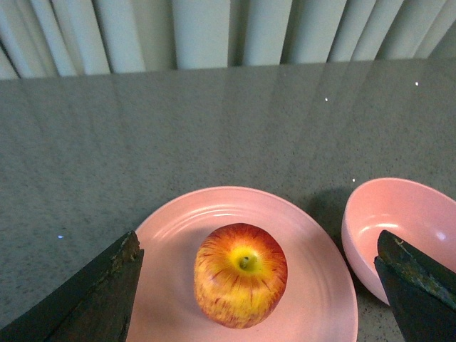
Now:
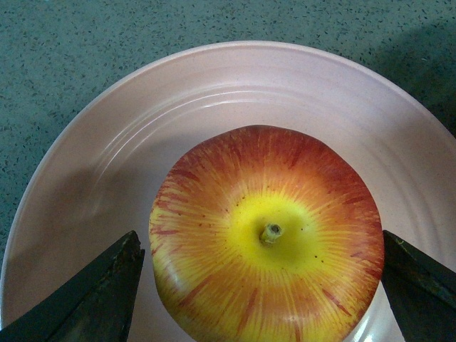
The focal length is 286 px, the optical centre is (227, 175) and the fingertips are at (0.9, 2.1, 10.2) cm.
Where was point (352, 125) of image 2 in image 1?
[290, 233]
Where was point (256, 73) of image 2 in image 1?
[244, 202]
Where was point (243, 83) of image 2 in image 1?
[236, 206]
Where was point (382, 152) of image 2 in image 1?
[305, 249]
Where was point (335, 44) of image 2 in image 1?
[286, 192]
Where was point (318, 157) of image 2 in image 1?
[264, 235]
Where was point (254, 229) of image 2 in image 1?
[239, 259]
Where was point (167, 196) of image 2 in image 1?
[208, 243]
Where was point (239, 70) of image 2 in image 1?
[234, 200]
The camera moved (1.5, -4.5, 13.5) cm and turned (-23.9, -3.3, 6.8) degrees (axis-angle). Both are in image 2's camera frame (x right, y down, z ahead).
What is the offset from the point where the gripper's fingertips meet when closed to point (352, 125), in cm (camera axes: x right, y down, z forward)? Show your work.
Match in image 1: (290, 233)
Lens distortion: small
Corrected for the turn = (290, 233) rotated by (23.9, 3.3, -6.8) degrees = (308, 103)
Shift in x = 308 - 352 = -44 px
Pixels from centre = 308 - 227 = 81 px
Depth = (focal length * move right - pixels from centre * move ahead) / shift = (286 * 1.5 - 81 * 13.5) / (-44) = (429 - 1093.5) / (-44) = -664.5 / (-44) = 15.1 cm
Right of the camera = (x - centre x) * depth / focal length = (352 - 227) * 15.1 / 286 = 6.6 cm
Down from the camera = (y - centre y) * depth / focal length = (125 - 175) * 15.1 / 286 = -2.6 cm
From the fingertips = (right, down, depth) - fingertips = (6.6, -2.6, 15.1) - (0.9, 2.1, 10.2) = (5.7, -4.7, 4.9) cm
Between the fingers? no
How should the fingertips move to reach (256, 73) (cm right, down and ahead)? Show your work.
Match in image 1: (244, 202)
Lens distortion: small
Corrected for the turn = (244, 202) rotated by (23.9, 3.3, -6.8) degrees = (258, 76)
Shift in y = 76 - 73 = 3 px, too small to triangulate
Depth ~ 15.0 cm
Right of the camera = (x - centre x) * depth / focal length = (256 - 227) * 15.0 / 286 = 1.5 cm
Down from the camera = (y - centre y) * depth / focal length = (73 - 175) * 15.0 / 286 = -5.3 cm
From the fingertips = (right, down, depth) - fingertips = (1.5, -5.3, 15.0) - (0.9, 2.1, 10.2) = (0.6, -7.4, 4.8) cm
Between the fingers? no
